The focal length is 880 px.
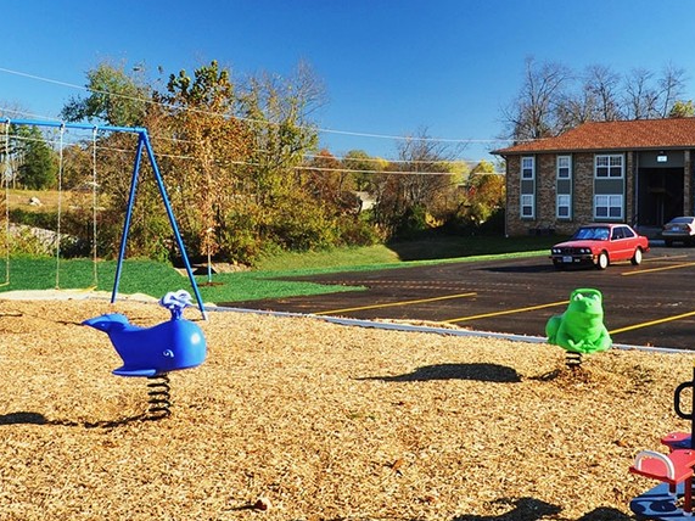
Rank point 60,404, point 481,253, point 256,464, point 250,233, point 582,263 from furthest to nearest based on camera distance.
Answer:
1. point 481,253
2. point 250,233
3. point 582,263
4. point 60,404
5. point 256,464

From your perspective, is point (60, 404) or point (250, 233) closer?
point (60, 404)

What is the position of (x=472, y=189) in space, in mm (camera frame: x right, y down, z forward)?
(9578, -5396, 66696)

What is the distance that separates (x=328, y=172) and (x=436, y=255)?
844 centimetres

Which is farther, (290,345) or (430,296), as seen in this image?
(430,296)

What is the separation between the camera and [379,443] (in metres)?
6.26

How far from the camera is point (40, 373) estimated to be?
9.38 metres

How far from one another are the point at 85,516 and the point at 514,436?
9.99 feet

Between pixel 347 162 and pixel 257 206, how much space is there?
2969cm

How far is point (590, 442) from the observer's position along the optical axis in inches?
245

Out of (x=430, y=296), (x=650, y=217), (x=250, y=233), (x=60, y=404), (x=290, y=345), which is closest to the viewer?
(x=60, y=404)

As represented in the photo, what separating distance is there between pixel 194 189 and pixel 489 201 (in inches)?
1304

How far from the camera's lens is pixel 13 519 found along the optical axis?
5036mm

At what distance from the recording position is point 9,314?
13837 millimetres

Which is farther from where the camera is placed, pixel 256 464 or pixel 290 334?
pixel 290 334

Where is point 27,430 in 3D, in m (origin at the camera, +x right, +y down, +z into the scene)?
(-2.47, 1.32, 7.00)

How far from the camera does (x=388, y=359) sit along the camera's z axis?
9.88 meters

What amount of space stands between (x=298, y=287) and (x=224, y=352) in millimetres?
11215

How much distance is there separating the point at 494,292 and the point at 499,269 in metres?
9.08

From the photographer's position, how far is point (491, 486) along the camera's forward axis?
17.3 feet

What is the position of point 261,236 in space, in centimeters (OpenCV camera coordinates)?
(-361, -98, 3777)

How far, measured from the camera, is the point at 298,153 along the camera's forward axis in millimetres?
47301

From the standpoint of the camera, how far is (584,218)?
55.1 metres
